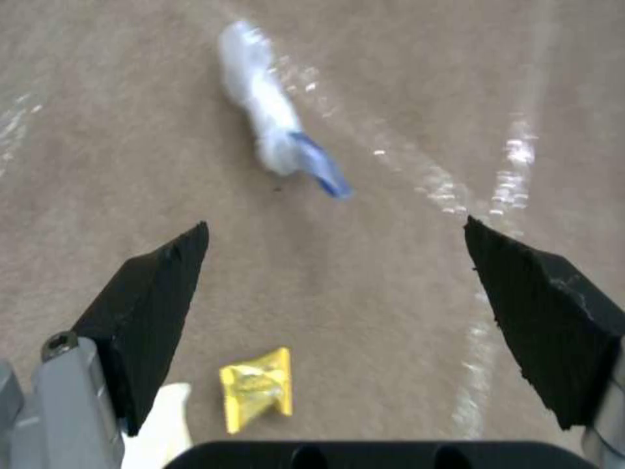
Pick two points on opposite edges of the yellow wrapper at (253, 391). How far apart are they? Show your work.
Real size: about 7.5 cm
Edge pixels: (224, 401), (291, 380)
Size in the image = sqrt((291 - 224)^2 + (401 - 380)^2) = 70 px
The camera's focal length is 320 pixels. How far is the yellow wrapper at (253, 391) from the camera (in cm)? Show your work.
Depth = focal length * real size / size in the image = 320 * 7.5 / 70 = 34.3 cm
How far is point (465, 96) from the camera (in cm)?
49.3
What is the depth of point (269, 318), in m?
0.378
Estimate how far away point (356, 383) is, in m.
0.394
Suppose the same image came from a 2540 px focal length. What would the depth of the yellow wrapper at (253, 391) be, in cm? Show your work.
Depth = focal length * real size / size in the image = 2540 * 7.5 / 70 = 272.1 cm
